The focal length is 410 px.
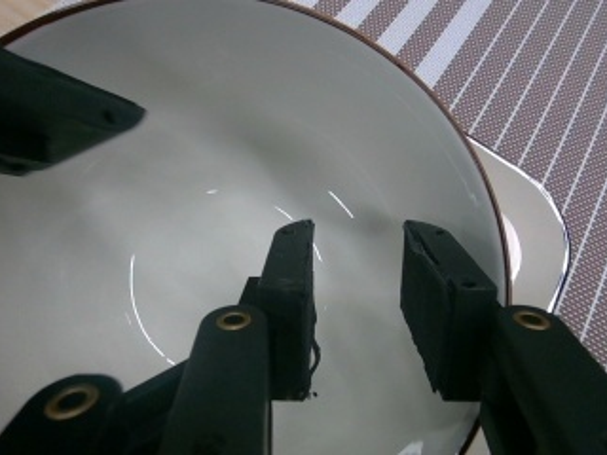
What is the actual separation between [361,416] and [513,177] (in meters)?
0.104

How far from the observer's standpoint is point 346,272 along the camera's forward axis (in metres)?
0.132

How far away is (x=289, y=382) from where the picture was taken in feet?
0.231

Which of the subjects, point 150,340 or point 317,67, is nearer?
point 317,67

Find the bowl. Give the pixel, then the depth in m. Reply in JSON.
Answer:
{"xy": [160, 218], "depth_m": 0.136}

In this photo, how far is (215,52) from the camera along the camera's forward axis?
0.098m

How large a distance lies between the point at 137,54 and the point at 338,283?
8.4cm

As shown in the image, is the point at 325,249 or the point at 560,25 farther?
the point at 560,25

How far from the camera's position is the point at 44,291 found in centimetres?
12.0

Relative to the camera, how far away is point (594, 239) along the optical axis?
16.6 centimetres

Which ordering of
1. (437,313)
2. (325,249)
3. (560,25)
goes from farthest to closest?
(560,25) > (325,249) > (437,313)

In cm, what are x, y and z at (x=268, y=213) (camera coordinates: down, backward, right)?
(-0.5, -14.1, -1.2)

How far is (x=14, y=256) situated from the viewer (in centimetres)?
11.8

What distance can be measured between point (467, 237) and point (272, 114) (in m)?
0.060

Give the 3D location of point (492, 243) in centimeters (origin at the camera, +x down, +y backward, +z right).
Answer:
(0.4, -9.4, 4.4)

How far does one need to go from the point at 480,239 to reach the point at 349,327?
49mm

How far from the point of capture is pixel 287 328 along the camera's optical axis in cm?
7.1

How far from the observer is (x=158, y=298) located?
5.22 inches
